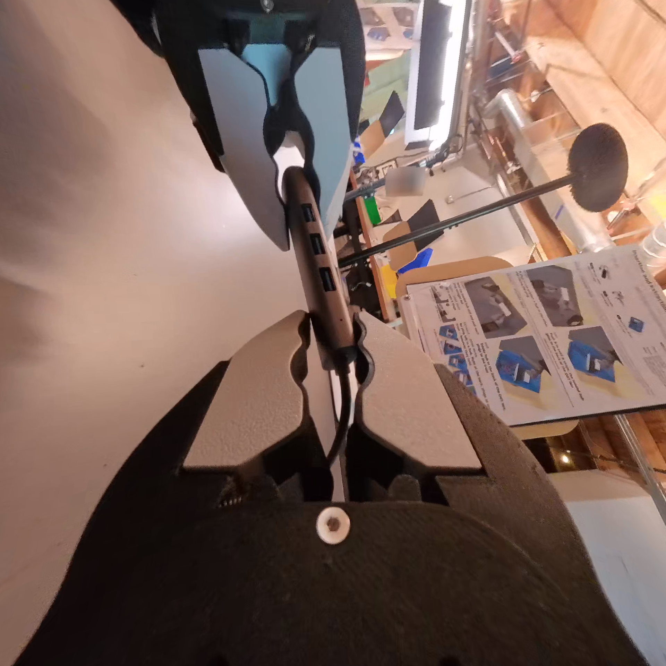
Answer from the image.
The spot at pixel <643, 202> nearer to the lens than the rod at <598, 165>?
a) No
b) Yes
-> a) No
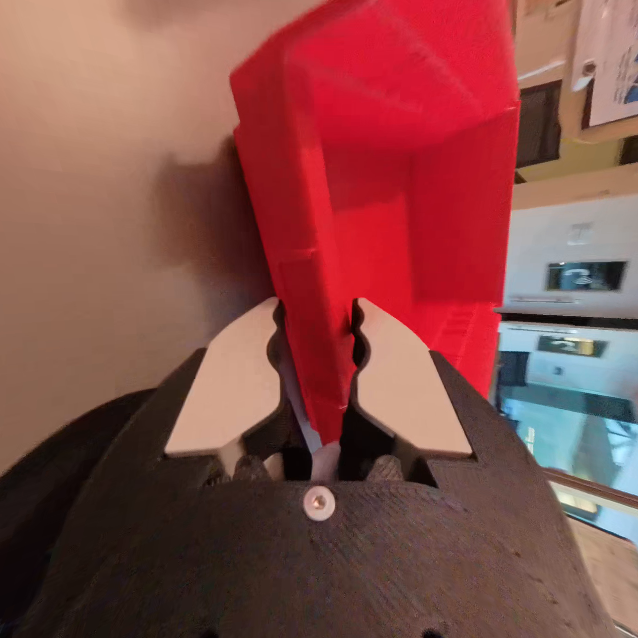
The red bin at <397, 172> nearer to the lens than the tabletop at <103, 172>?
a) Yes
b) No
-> b) No
